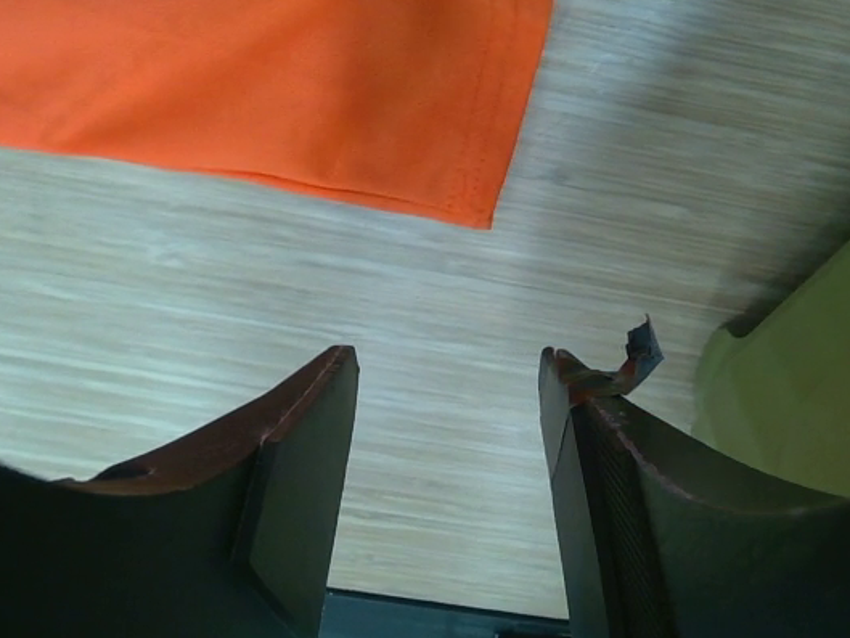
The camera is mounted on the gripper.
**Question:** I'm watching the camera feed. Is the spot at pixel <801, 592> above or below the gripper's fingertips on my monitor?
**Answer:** below

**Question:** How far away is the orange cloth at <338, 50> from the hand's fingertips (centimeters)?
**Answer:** 9.4

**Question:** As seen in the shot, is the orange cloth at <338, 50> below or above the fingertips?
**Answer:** above

